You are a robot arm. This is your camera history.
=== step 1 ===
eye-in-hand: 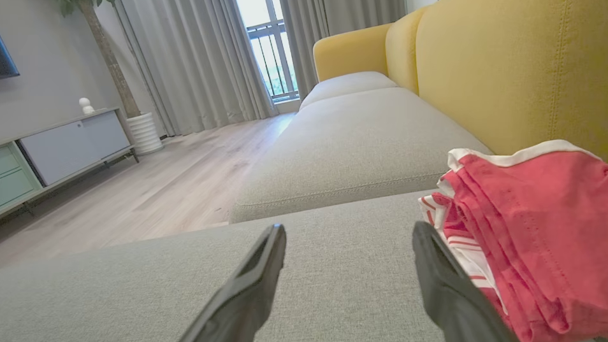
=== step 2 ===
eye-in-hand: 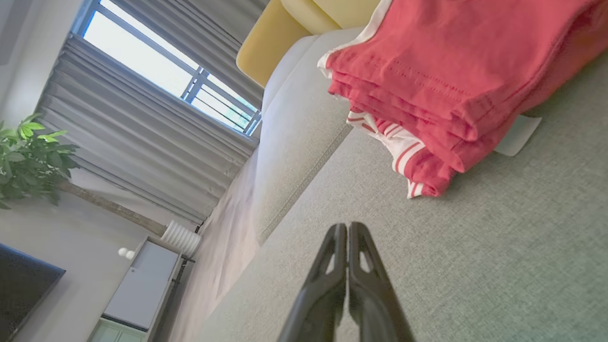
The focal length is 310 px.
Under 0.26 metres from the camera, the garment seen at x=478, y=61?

Yes.

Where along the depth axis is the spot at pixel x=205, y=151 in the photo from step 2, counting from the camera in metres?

3.86 metres.

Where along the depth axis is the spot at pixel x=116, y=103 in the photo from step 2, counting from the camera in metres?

3.62 metres.

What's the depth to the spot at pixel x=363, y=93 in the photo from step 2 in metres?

0.22 metres.

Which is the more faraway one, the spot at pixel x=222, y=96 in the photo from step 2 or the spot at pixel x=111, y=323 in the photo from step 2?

The spot at pixel x=222, y=96 in the photo from step 2.

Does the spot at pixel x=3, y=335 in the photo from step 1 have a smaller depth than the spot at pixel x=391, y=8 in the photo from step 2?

No.

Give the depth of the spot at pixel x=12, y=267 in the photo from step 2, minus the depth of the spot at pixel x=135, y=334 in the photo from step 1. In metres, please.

2.08 metres.

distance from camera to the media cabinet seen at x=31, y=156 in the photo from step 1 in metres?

2.09 metres.

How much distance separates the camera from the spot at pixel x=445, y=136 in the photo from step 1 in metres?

0.67 metres.

